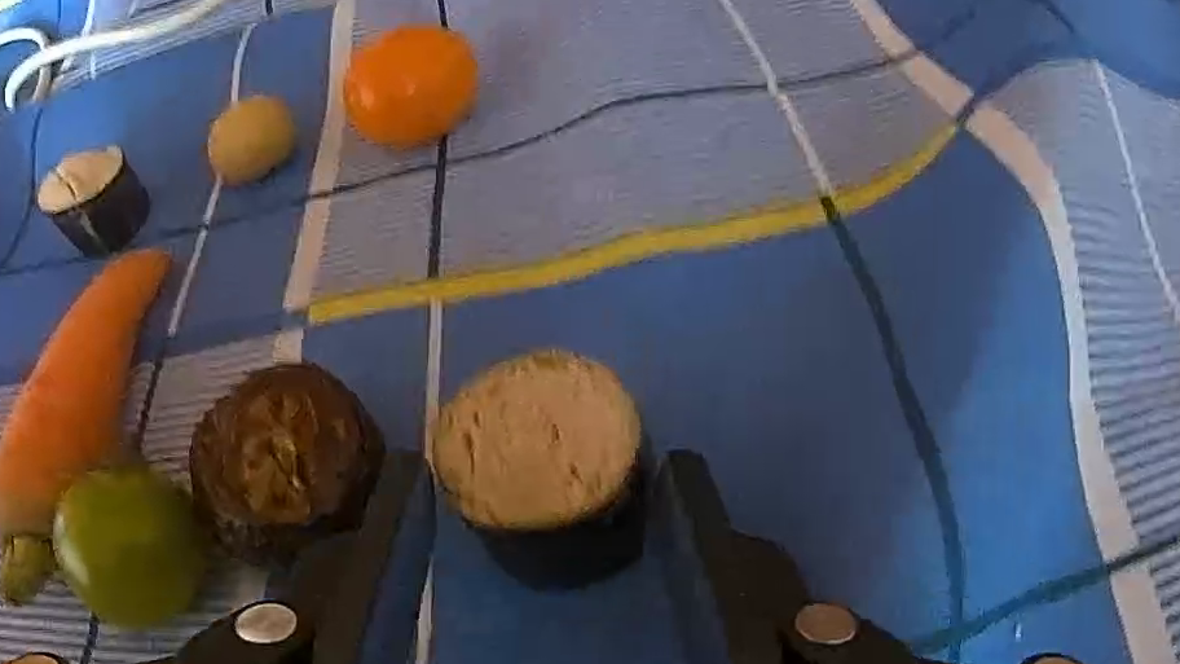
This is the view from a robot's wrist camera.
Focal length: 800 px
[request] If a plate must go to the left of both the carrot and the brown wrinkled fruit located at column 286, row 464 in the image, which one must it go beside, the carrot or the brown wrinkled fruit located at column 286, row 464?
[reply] the carrot
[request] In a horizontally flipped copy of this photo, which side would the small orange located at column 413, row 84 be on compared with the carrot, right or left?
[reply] left
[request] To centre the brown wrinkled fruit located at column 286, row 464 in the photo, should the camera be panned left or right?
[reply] left
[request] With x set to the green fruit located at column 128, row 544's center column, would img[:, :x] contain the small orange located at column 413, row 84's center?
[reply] no
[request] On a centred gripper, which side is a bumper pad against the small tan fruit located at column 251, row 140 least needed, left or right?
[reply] right
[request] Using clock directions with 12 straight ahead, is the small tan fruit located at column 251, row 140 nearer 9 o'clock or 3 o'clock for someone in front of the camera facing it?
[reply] 3 o'clock
